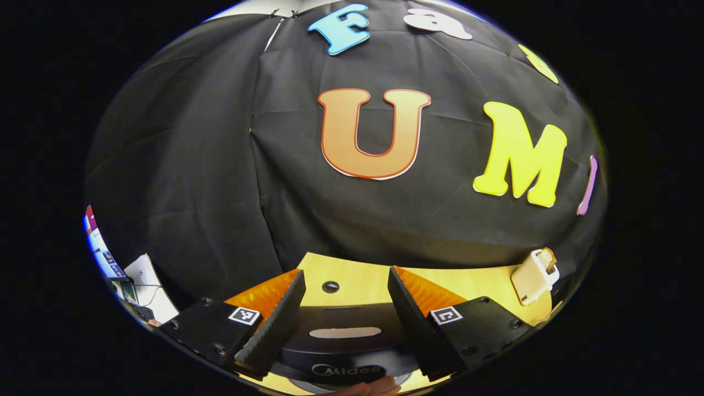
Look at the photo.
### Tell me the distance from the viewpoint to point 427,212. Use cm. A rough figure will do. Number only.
43

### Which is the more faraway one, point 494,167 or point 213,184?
point 213,184

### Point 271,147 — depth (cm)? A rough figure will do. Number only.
51

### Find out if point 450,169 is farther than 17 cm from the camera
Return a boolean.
True

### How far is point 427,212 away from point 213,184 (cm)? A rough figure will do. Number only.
69

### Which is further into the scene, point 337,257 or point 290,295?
point 337,257

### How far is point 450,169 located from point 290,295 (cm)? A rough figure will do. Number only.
43

